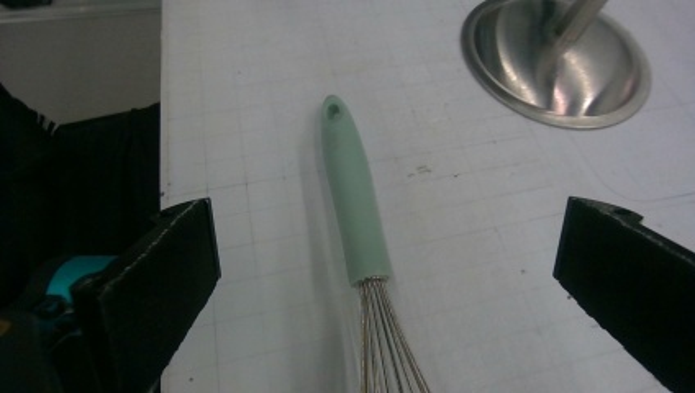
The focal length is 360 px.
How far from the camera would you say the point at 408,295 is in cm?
19.3

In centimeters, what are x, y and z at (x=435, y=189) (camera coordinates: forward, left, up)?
(22.3, -5.5, 0.4)

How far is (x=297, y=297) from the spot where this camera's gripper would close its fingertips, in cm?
9.8

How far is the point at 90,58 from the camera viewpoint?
42.62 inches

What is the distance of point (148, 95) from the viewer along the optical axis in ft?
3.379

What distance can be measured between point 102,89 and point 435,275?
3.907 feet

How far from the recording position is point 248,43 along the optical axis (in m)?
0.271

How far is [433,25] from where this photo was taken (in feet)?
0.952

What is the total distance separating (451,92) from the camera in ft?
0.851

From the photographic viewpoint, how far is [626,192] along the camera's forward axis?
22.9 cm

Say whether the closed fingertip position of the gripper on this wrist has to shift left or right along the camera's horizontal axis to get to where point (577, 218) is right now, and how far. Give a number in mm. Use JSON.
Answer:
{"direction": "right", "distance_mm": 47}

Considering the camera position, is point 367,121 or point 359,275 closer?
point 359,275

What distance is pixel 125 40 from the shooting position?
1118 millimetres

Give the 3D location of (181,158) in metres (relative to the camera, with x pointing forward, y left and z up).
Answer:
(0.224, 0.105, 0.024)

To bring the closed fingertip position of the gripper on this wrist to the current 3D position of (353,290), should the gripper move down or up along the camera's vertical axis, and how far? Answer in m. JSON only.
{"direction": "down", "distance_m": 0.045}

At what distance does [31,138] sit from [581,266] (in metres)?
0.406

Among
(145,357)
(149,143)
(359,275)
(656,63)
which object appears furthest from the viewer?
(149,143)

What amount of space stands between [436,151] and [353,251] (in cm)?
10.0

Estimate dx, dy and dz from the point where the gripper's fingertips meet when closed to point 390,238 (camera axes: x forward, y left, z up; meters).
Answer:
(0.095, -0.016, -0.018)

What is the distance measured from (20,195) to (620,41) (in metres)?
0.497

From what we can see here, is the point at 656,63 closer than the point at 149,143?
Yes

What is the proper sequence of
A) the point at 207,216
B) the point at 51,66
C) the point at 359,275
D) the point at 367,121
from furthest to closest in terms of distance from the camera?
1. the point at 51,66
2. the point at 367,121
3. the point at 359,275
4. the point at 207,216

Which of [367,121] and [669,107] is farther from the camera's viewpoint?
[669,107]

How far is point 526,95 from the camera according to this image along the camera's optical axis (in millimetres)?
255

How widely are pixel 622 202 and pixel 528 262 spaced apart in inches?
3.21

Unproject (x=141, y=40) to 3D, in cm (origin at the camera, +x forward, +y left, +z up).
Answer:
(112.0, 65.1, 49.5)

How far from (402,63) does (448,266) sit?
0.157 metres
